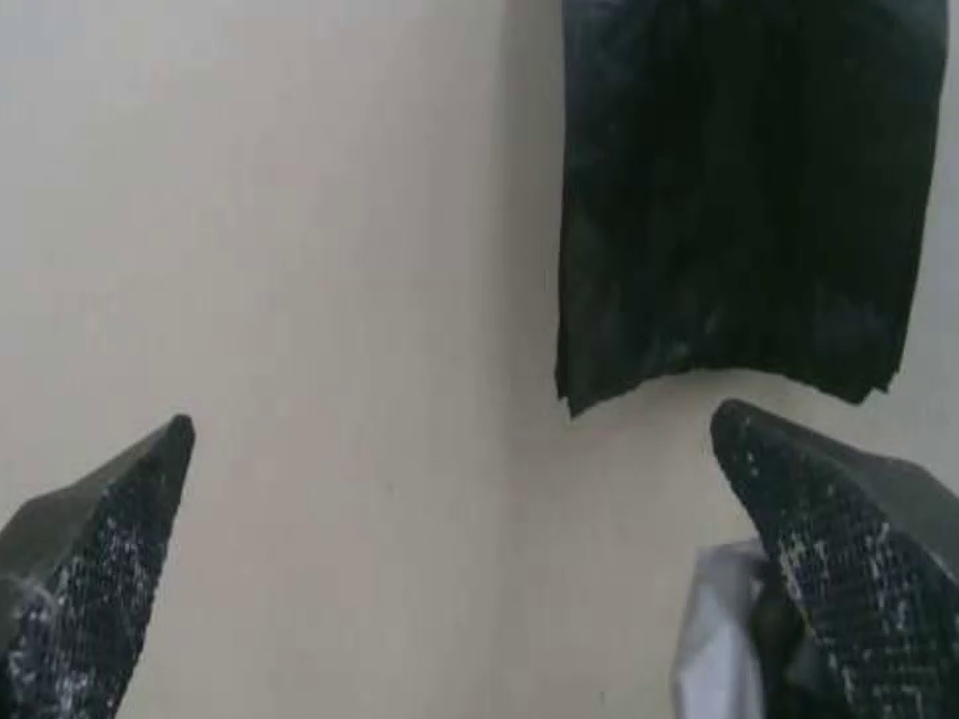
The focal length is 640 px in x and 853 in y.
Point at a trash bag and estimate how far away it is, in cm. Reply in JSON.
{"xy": [755, 33], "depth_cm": 45.3}
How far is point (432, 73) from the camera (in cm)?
46.3
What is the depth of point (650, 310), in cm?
49.1
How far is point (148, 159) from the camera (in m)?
0.45
